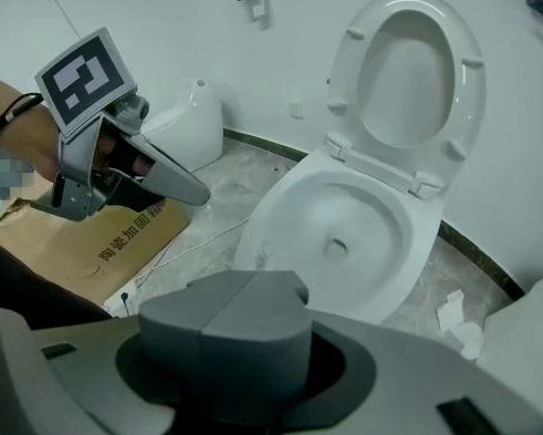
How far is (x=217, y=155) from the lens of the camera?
4.025 feet

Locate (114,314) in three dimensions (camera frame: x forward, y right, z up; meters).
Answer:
(0.518, -0.735, -0.475)

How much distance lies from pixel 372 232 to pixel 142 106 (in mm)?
560

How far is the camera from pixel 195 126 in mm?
951

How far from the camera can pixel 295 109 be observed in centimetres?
85.7

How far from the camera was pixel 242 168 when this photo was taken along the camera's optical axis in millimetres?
1136

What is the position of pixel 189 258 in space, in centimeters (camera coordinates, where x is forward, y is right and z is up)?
(72.2, -38.7, -19.7)

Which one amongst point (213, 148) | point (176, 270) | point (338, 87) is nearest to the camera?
point (338, 87)

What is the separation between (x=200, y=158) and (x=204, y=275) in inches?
34.59

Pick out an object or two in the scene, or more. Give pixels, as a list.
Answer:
- oval white seat [470, 74]

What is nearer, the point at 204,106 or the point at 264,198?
the point at 264,198

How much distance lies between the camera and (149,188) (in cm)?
12.4

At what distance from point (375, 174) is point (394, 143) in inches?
3.43

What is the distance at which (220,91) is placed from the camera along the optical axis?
3.661 ft

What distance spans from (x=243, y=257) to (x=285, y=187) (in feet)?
0.64

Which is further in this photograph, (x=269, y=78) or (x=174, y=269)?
(x=269, y=78)

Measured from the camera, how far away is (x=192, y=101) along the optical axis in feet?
2.78

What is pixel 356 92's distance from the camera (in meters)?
0.32
